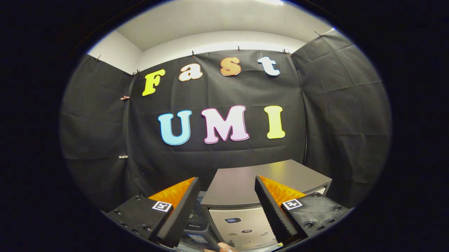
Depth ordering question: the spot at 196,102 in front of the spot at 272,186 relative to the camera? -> no
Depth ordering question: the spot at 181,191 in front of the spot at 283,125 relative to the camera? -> yes
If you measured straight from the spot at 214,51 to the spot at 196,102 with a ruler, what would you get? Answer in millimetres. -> 727 millimeters
